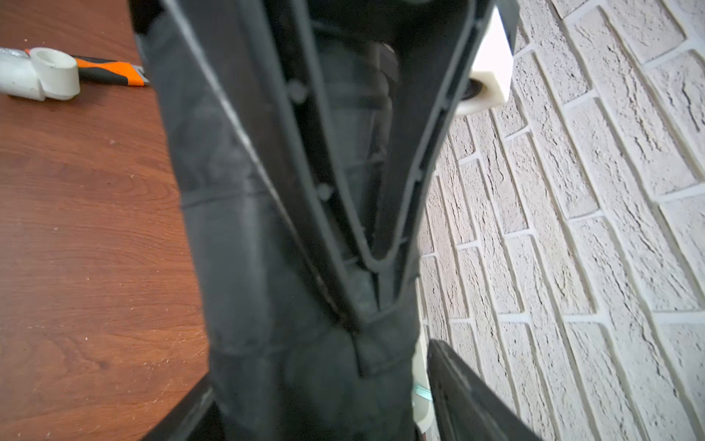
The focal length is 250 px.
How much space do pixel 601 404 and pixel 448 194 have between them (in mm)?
361

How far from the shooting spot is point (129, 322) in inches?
10.60

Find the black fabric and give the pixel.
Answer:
[248,267]

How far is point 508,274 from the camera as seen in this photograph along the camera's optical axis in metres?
0.431

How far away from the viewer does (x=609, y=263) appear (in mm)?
338

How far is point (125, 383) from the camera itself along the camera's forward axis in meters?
0.254

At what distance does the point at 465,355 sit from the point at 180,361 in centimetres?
47.2

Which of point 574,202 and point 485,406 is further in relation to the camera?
point 574,202

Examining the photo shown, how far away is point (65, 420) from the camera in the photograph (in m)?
0.225

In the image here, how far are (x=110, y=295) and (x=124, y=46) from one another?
31.9 cm

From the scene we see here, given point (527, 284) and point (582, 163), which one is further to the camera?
point (527, 284)

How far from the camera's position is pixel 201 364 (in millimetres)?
296

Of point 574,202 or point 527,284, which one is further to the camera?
point 527,284

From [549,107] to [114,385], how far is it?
685 mm

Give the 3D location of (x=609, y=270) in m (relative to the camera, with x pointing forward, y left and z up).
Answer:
(0.337, -0.370, -0.069)

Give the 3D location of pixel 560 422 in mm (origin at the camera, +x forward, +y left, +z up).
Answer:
(363, -325, -282)

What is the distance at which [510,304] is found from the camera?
42.4 centimetres

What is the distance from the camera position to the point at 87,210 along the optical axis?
0.903 ft
